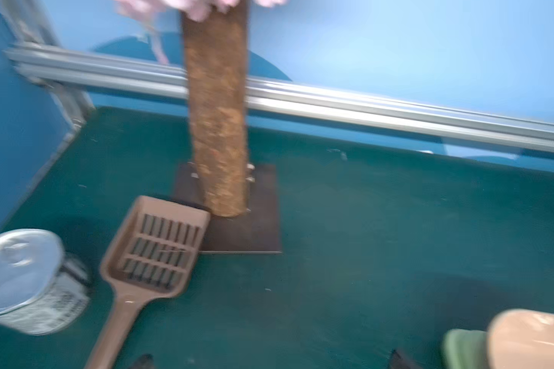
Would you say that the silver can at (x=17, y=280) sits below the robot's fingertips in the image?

no

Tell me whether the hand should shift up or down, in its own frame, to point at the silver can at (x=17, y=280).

down

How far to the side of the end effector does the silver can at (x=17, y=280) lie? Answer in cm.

left by 20.9 cm

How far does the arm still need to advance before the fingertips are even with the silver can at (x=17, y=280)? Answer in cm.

10.1 cm

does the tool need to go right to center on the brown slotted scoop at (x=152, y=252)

no

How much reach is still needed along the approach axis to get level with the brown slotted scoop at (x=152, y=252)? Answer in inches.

6.7 in

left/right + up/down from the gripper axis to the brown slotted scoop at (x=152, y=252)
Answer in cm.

left by 13.2 cm, then down by 8.0 cm

